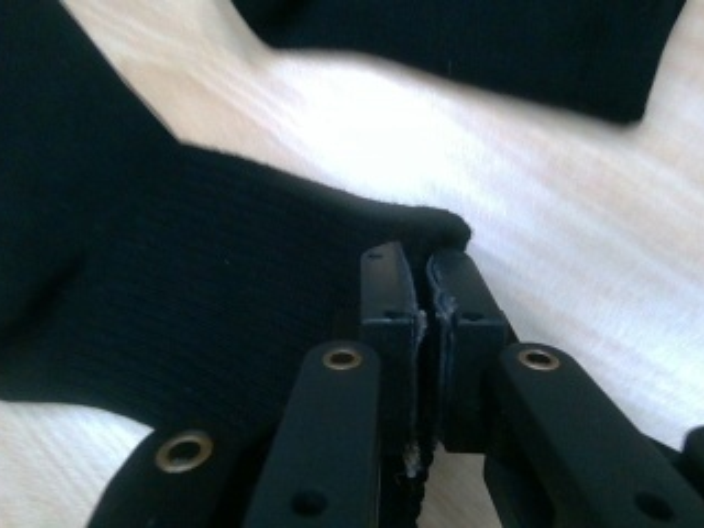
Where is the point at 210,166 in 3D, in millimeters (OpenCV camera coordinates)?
(-39, -27, 133)

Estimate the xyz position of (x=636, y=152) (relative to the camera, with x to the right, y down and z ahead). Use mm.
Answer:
(81, -31, 132)

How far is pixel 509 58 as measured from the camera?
147mm

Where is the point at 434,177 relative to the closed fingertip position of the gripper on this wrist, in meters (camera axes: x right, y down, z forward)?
(0.012, -0.031, 0.025)

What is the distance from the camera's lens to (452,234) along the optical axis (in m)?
0.12

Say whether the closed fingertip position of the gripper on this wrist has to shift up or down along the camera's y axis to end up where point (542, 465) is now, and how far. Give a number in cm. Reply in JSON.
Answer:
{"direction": "down", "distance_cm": 1.7}

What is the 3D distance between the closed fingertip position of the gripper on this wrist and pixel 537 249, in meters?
0.04

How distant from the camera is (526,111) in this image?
0.14 m

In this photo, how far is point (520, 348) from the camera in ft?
0.24

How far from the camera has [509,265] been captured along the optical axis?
12.5 cm

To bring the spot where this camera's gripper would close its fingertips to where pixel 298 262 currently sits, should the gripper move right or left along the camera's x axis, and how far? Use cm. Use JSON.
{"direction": "left", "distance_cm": 2.4}

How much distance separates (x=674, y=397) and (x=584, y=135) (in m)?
0.07

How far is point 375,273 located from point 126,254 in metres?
0.07

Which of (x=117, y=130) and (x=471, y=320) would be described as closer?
(x=471, y=320)

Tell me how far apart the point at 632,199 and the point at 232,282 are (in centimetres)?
10.8

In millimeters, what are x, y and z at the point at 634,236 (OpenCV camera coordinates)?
(75, -7, 124)

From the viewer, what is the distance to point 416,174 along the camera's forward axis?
0.451 feet

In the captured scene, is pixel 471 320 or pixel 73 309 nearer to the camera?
pixel 471 320

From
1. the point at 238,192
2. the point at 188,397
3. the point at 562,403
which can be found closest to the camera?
the point at 562,403

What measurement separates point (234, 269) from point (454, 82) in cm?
8.9

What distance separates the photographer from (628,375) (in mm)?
112

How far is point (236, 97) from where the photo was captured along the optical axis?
0.15 meters

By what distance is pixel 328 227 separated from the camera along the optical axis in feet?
0.38

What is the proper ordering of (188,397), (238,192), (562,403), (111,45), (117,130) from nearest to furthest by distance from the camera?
(562,403), (188,397), (238,192), (117,130), (111,45)

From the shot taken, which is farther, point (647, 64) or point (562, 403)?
point (647, 64)

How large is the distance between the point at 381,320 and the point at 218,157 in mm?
81

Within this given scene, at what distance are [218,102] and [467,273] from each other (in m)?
0.11
